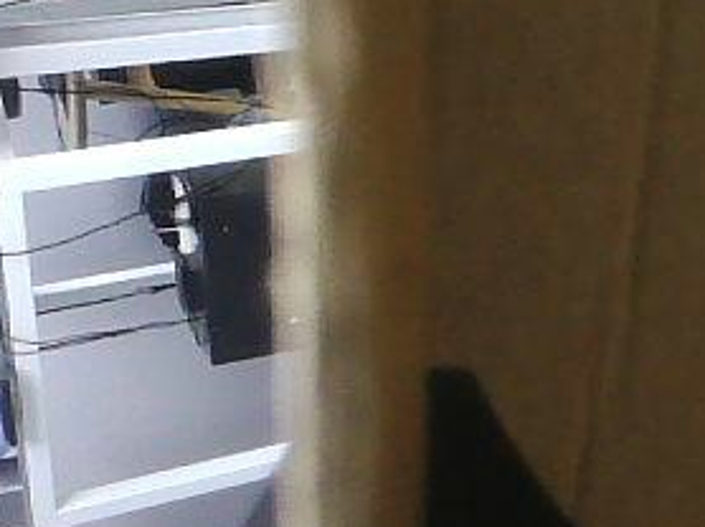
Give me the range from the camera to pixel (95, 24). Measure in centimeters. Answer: 188.4 cm
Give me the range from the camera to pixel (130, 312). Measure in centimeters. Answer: 270.0 cm
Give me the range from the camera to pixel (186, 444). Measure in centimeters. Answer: 295.5 cm
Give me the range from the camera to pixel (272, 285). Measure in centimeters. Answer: 220.1 cm
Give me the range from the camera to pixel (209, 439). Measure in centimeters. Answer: 297.4 cm
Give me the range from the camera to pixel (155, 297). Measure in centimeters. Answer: 269.4 cm
